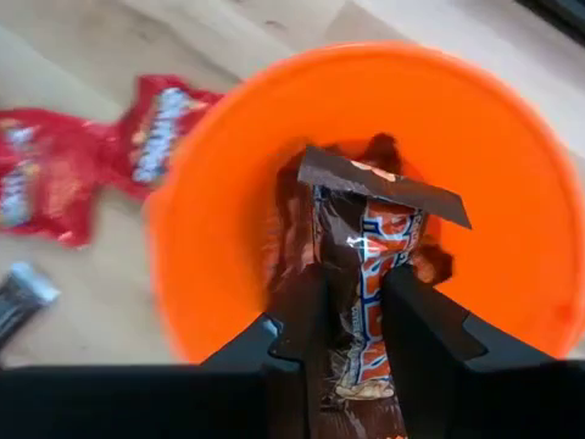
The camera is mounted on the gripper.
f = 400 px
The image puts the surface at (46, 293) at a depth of 26cm.
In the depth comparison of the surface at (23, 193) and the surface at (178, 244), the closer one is the surface at (178, 244).
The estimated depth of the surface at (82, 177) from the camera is 25cm.
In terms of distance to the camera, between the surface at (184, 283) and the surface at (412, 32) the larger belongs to the surface at (412, 32).
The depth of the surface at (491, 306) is 17cm.
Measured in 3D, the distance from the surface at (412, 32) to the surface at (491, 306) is 16cm.
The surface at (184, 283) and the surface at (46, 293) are 17cm apart.
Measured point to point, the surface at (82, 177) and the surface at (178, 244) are 14cm apart.
